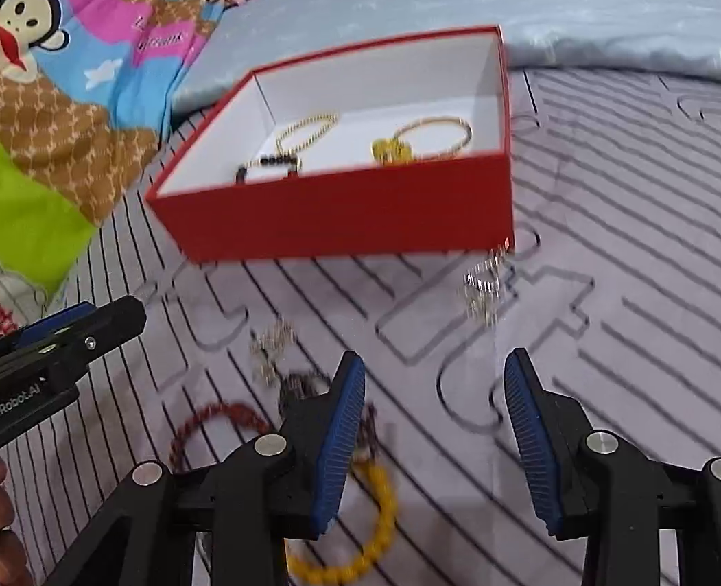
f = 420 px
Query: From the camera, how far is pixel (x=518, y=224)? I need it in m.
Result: 0.23 metres
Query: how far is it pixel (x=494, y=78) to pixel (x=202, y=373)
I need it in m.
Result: 0.31 metres
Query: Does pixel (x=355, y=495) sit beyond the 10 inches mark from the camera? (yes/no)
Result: no
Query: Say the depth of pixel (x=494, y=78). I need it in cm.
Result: 30 centimetres
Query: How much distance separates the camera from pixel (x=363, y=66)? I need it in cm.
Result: 33 centimetres
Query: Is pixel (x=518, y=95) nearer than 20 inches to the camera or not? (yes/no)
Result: yes
